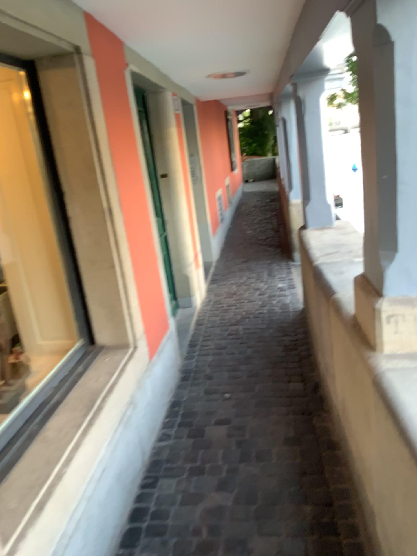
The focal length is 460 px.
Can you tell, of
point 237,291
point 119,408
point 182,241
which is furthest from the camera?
point 237,291

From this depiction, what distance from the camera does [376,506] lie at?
4.86 feet

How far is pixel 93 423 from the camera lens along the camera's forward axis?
1780 mm

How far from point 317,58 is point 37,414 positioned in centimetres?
239

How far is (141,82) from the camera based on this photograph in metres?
3.50

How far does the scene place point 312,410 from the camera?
252 cm

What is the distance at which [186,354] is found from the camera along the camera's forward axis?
3412 mm

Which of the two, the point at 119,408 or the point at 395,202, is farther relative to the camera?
the point at 119,408

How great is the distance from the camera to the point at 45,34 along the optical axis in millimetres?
1683

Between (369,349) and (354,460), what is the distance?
55 centimetres

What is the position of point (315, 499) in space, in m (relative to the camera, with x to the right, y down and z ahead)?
(0.43, 0.92, 1.89)

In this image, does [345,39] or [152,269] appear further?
[152,269]

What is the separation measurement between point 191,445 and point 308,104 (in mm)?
2497

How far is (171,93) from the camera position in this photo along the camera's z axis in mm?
4262

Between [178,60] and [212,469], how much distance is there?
271 cm

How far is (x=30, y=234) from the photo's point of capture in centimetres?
231

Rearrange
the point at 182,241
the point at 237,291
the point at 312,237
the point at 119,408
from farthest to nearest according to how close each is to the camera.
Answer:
the point at 237,291 > the point at 182,241 > the point at 312,237 > the point at 119,408

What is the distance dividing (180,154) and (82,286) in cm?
243

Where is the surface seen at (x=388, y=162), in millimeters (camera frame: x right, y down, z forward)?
(538, -340, 1378)

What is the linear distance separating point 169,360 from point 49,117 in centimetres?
162

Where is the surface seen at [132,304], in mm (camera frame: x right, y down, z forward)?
(-388, 140, 2320)

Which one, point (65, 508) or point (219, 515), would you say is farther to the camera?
point (219, 515)

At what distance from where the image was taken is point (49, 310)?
2418 mm
